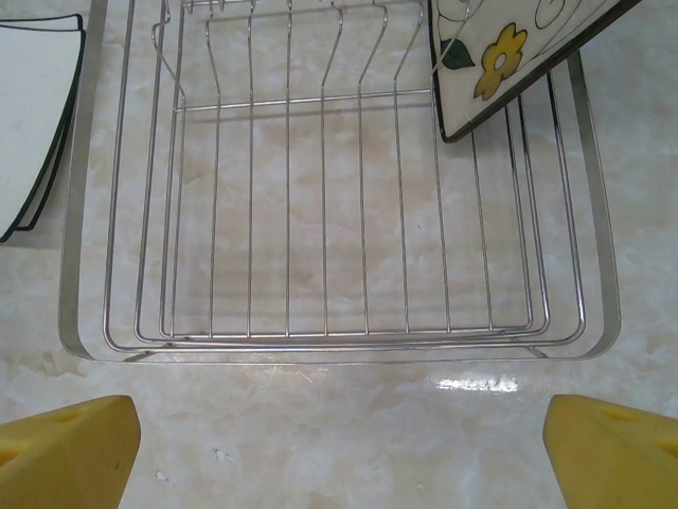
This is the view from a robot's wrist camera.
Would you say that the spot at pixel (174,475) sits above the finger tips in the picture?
no
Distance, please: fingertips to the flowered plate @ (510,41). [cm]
27.0
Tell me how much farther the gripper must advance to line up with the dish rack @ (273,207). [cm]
27.7
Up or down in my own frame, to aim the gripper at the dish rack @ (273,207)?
down
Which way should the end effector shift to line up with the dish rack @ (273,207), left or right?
left
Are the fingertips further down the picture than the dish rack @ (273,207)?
yes
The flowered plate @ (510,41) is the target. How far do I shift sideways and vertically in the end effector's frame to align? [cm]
11.1 to the right, 8.3 up
